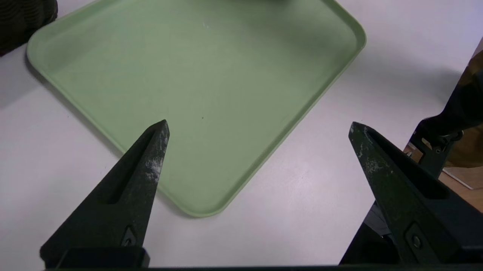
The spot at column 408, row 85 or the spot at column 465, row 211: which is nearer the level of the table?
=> The spot at column 408, row 85
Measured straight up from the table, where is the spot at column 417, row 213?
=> 20.3 centimeters
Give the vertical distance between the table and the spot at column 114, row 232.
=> 18.8 centimeters
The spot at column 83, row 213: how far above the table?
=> 18.4 centimeters
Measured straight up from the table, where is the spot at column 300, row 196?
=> 0.0 centimeters
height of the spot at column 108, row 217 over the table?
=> 18.6 centimeters
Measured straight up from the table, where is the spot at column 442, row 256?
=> 20.8 centimeters
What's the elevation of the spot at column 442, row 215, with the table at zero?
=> 21.0 centimeters
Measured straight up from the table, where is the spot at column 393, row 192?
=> 19.2 centimeters
